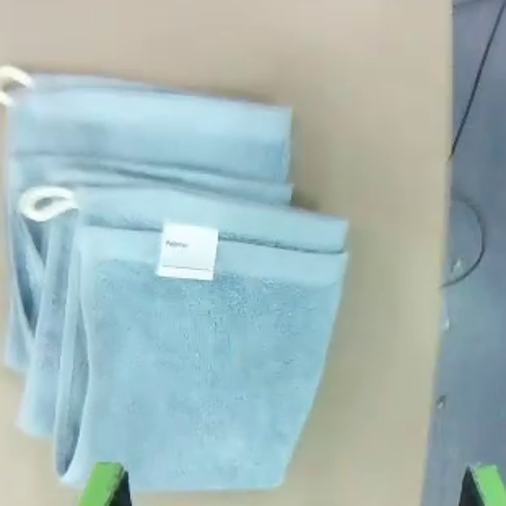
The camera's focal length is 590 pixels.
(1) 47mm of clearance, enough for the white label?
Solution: yes
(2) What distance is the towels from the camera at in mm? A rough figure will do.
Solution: about 348mm
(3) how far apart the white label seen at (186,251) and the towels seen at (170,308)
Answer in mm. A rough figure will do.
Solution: about 36mm
